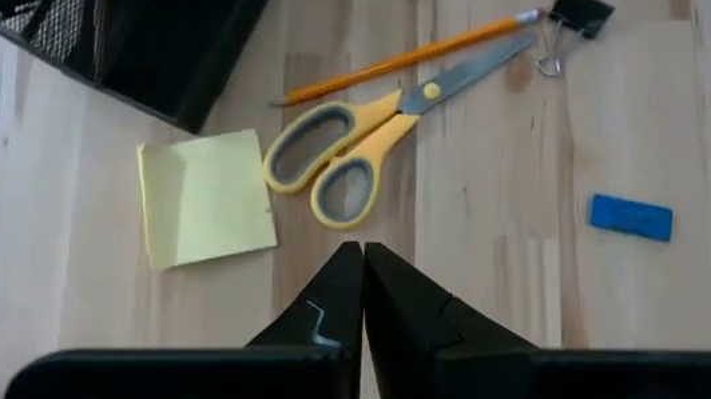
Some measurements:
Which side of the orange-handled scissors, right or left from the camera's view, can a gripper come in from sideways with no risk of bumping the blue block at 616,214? left
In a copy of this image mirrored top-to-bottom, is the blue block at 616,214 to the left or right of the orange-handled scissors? right
